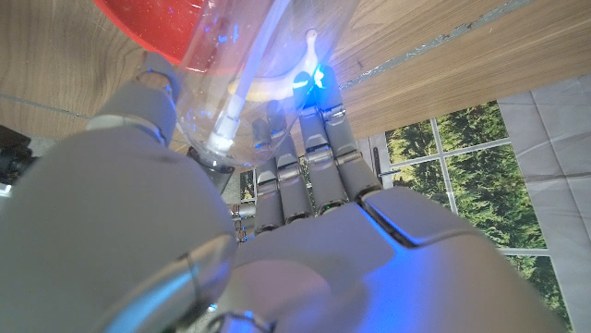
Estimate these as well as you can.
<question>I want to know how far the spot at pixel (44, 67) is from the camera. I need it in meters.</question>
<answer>Approximately 0.333 meters.</answer>
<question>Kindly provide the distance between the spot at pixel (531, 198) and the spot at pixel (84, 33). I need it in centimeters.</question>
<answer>The distance is about 76.4 centimeters.</answer>
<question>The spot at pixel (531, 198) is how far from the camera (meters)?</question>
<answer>The camera is 0.387 meters from the spot at pixel (531, 198).</answer>
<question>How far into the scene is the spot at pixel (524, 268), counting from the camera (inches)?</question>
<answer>The depth is 14.9 inches.</answer>
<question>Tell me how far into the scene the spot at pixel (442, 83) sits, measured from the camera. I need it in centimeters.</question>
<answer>The depth is 38.7 centimeters.</answer>
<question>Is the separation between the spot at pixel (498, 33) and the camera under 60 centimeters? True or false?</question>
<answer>True.</answer>
